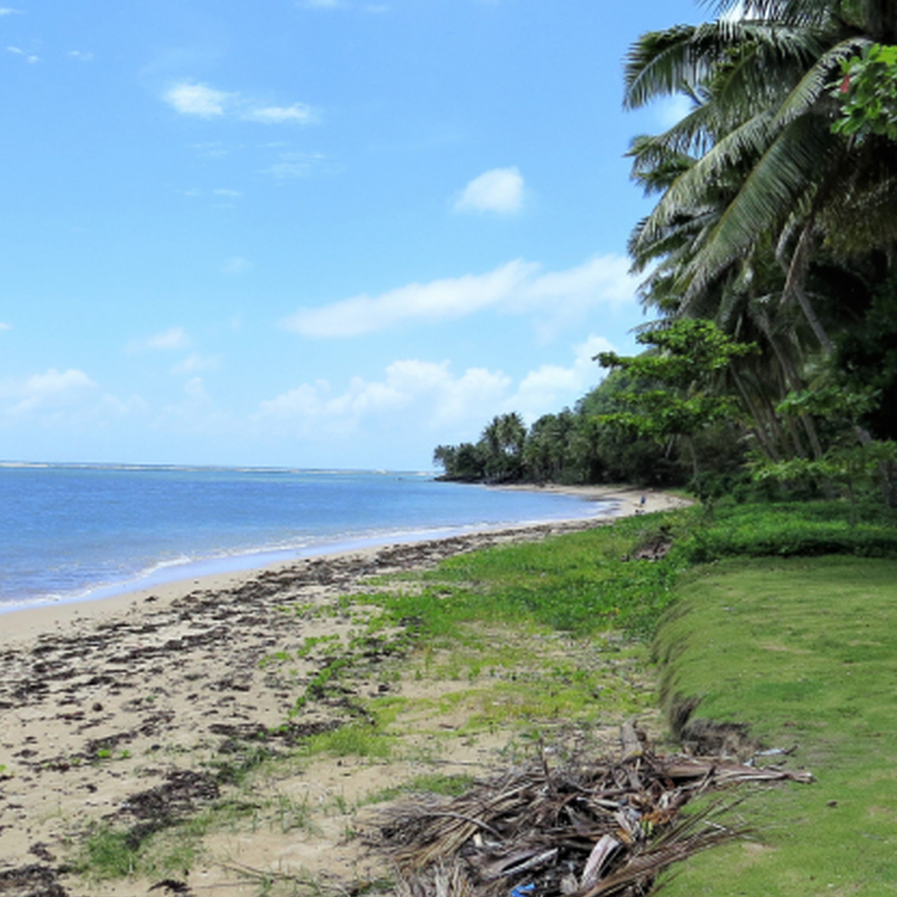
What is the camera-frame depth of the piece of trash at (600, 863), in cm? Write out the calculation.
Opposite edges: (613, 836), (580, 888)
Actual span across the view ~ 29.3 cm
Span in pixels = sqrt((613 - 580)**2 + (888 - 836)**2) = 62 px
Focal length ~ 820 px
Depth = focal length * actual span / span in pixels = 820 * 29.3 / 62 = 387.5 cm
